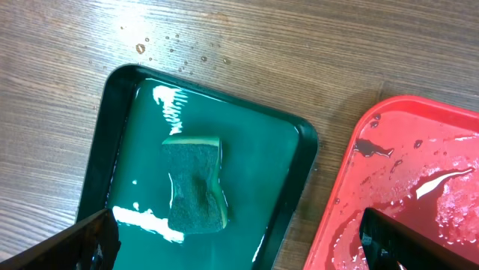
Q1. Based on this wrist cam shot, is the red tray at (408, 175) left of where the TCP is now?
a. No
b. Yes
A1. a

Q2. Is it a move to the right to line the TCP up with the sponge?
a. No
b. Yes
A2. a

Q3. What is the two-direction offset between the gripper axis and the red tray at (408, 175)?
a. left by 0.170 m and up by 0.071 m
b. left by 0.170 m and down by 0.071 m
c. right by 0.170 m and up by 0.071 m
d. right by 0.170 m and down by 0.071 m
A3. d

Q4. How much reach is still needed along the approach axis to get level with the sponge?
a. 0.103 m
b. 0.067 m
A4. a

